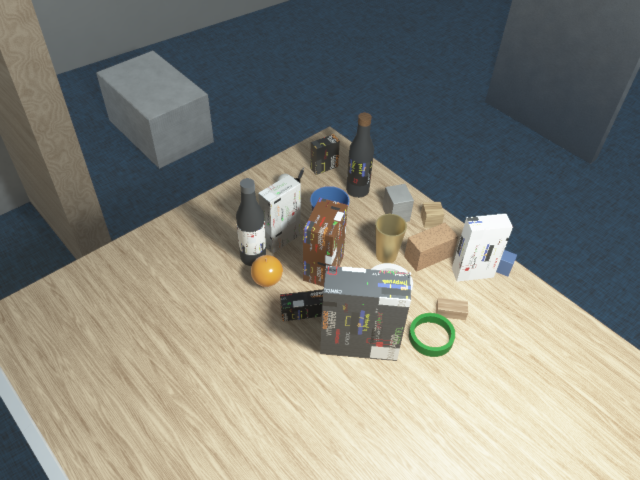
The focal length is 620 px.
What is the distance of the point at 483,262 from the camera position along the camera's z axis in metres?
1.37

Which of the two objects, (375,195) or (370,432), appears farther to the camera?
(375,195)

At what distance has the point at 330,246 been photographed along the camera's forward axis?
128.0 cm

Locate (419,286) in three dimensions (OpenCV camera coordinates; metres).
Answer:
(0.224, 0.104, 1.395)

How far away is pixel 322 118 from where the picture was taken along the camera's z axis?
10.921ft

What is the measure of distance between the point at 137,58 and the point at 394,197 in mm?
2148

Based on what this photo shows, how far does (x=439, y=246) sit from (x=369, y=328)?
31.3 centimetres

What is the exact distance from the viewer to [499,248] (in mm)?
1340

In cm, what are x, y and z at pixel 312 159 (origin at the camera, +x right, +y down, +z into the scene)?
(-1.9, -20.9, 161.4)

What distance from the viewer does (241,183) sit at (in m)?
1.27

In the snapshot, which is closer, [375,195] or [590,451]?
[590,451]

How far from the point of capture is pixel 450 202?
2924mm

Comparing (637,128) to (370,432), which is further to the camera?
(637,128)

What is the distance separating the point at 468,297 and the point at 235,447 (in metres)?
0.60

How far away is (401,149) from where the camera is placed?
3174 millimetres

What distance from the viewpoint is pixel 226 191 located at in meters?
1.58

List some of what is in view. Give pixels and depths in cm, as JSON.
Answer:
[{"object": "box", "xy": [364, 312], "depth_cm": 114.9}, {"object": "block", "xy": [452, 308], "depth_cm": 132.4}]

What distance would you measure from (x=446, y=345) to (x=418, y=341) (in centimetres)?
5.7
